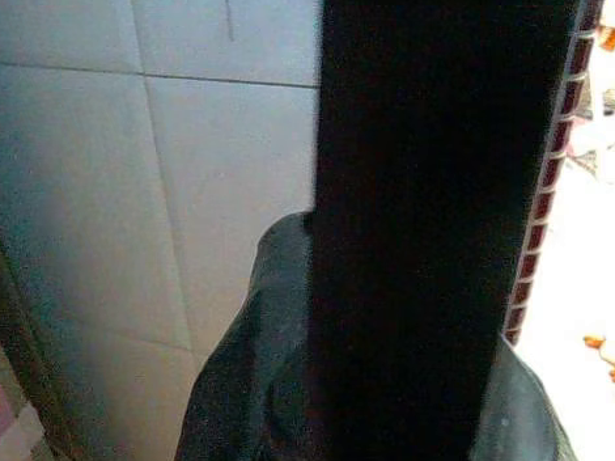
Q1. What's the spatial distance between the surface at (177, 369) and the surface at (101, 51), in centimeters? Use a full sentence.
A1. The surface at (101, 51) lies at a distance from the surface at (177, 369) of about 27 cm.

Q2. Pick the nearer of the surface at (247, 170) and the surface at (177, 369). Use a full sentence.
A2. Looking at the surface at (247, 170) and the surface at (177, 369), the camera sits closer to the surface at (247, 170).

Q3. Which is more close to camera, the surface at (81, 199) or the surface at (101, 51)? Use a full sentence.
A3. Weighing the surface at (81, 199) against the surface at (101, 51) for camera distance, the nearer is the surface at (101, 51).

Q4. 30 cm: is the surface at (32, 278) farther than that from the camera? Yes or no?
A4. Yes.

